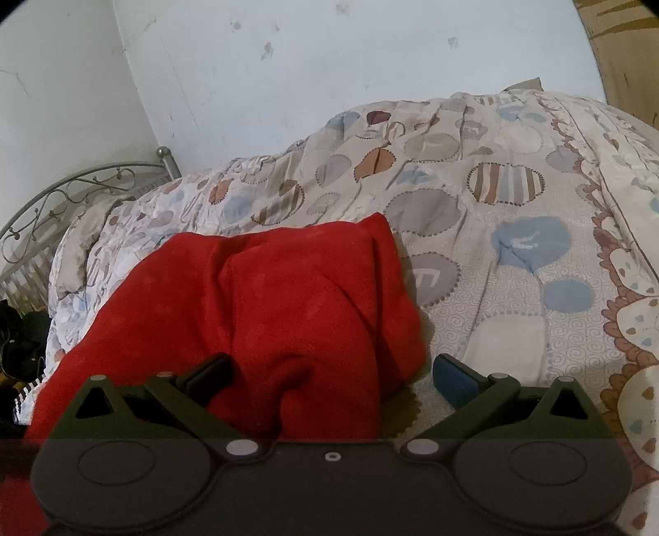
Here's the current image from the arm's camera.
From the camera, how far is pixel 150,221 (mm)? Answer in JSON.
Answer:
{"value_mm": 626}
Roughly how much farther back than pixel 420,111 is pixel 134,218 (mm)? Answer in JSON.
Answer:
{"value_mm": 279}
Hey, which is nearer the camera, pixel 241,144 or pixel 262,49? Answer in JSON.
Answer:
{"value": "pixel 262,49"}
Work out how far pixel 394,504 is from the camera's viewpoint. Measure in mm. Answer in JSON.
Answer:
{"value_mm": 40}
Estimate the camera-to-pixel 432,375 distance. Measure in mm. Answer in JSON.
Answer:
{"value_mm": 127}
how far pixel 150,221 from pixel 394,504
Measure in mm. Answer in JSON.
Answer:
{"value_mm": 757}
